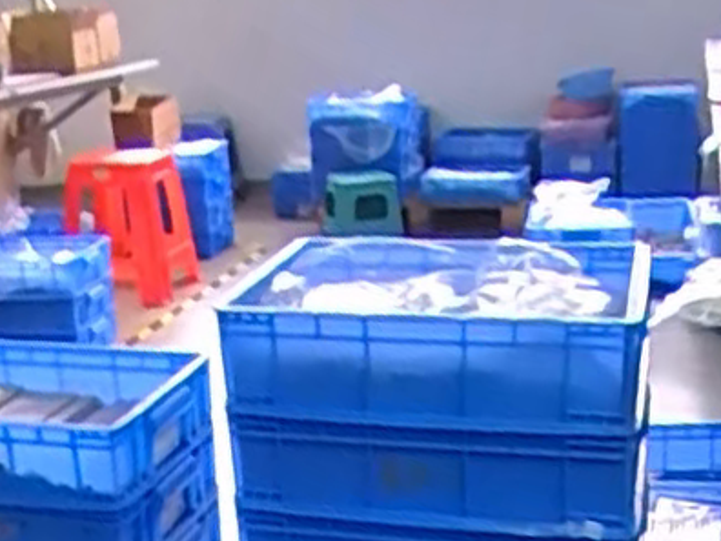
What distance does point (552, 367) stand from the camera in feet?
3.426

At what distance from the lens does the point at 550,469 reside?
1.068m

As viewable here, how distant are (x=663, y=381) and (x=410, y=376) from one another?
1949 millimetres

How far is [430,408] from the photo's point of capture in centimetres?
108.1

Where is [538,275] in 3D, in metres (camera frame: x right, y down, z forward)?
(0.174, 0.005, 1.144)

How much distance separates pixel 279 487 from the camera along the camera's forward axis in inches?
45.38

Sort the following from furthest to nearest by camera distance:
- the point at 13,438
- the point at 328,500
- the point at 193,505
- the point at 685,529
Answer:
the point at 685,529, the point at 193,505, the point at 13,438, the point at 328,500

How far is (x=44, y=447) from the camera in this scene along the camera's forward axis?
1.401 m

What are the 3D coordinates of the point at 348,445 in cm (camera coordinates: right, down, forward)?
(-1.1, 16.8, 111.1)

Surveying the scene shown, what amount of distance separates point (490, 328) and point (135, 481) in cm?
58.1

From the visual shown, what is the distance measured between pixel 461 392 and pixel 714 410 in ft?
6.134

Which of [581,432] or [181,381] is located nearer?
[581,432]

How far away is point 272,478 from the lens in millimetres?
1149

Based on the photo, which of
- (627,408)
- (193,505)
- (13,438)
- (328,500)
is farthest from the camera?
(193,505)

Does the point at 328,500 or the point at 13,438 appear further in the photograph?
the point at 13,438

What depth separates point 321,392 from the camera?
111.2 centimetres

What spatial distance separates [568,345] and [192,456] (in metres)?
0.694

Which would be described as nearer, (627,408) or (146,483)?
(627,408)

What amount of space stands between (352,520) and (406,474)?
79 millimetres

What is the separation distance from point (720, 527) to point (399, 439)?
94.0 cm

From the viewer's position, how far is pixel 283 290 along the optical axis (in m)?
1.224

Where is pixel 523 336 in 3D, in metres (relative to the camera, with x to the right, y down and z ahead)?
(0.146, 0.059, 1.043)

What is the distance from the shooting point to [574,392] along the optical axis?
103.9 cm
